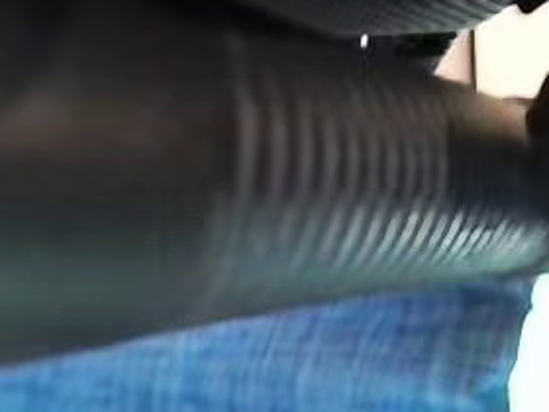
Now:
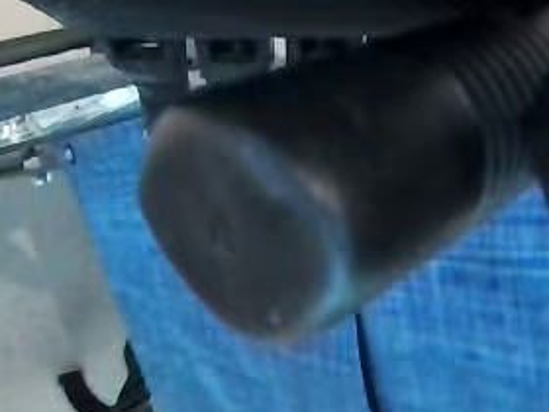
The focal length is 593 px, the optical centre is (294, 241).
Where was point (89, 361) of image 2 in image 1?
out of view
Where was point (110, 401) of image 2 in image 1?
out of view
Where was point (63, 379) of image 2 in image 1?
out of view
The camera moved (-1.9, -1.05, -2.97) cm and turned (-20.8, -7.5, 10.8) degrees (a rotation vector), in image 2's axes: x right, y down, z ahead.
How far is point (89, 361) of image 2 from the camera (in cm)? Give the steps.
In image 1: out of view, so can't triangulate
Depth by eye ≈ 68.9 cm
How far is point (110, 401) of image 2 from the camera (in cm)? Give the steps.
In image 1: out of view, so can't triangulate
Depth by eye ≈ 70.6 cm
